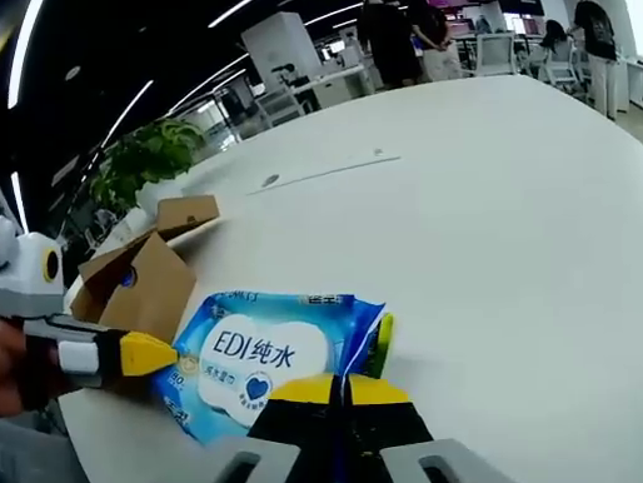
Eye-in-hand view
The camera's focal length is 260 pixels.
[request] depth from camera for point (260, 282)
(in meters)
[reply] 0.272
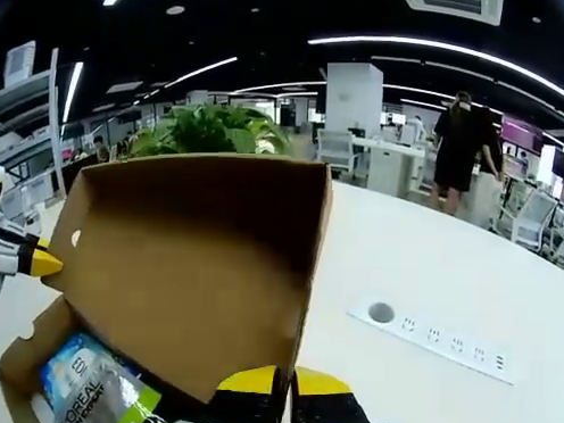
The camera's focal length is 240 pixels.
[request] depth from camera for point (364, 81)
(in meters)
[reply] 4.452
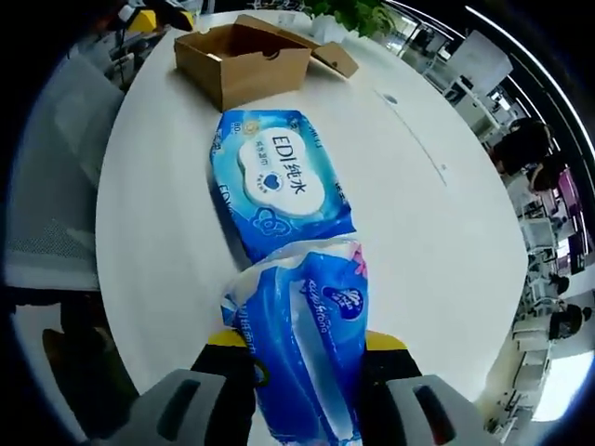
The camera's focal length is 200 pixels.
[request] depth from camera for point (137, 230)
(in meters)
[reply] 0.157
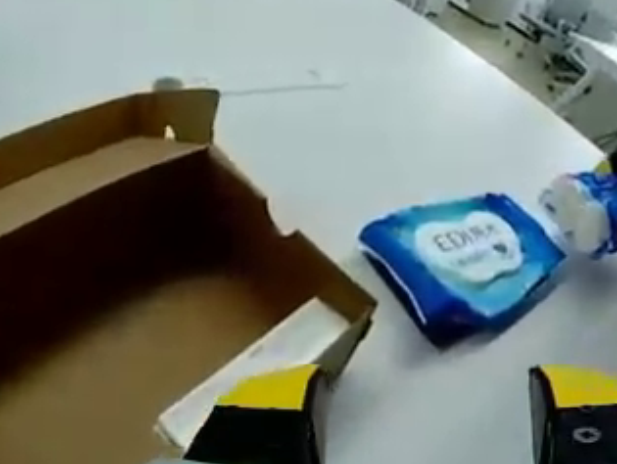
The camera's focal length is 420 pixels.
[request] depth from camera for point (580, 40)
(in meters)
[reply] 1.748
